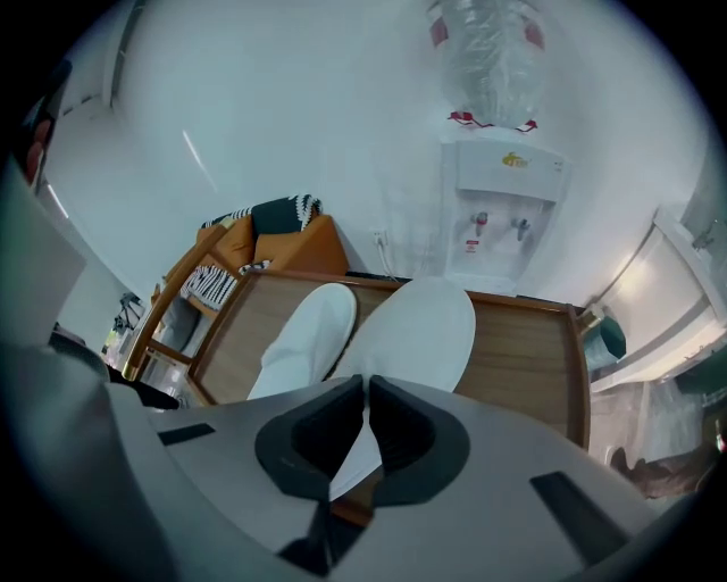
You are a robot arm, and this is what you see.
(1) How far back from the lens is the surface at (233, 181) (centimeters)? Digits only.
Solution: 82.4
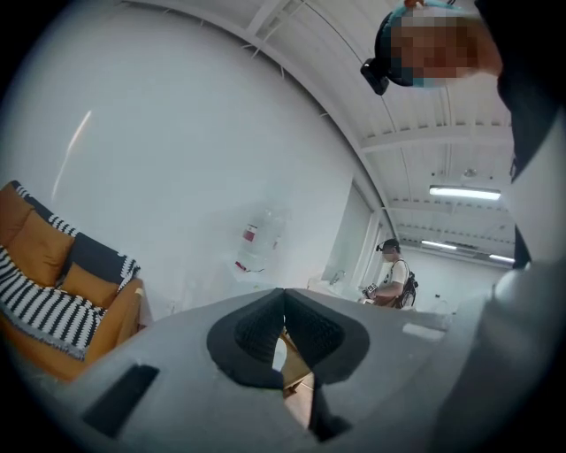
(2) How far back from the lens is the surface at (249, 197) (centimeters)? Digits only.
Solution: 101.7
